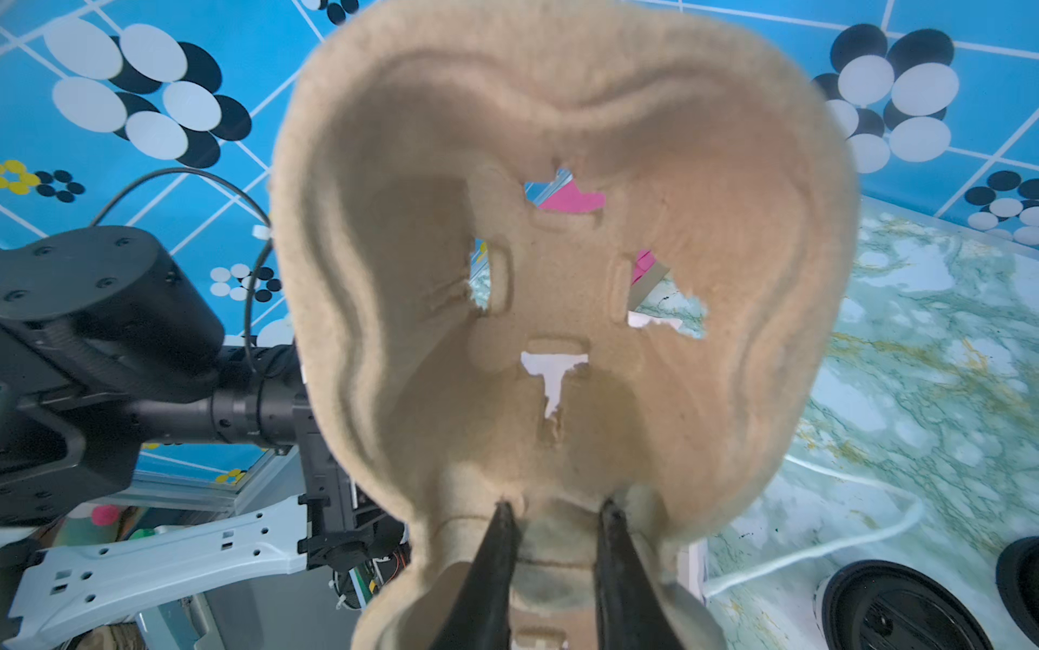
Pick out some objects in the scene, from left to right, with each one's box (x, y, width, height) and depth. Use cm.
1. white cable: [703, 454, 221, 144], 37.2 cm
2. black round speaker: [814, 560, 178, 90], 24.3 cm

